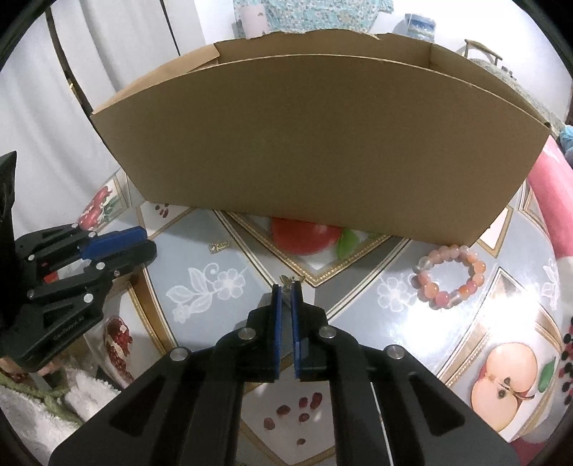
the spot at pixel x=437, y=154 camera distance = 75 millimetres
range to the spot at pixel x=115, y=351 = 122 millimetres
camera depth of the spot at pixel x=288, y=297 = 128 millimetres
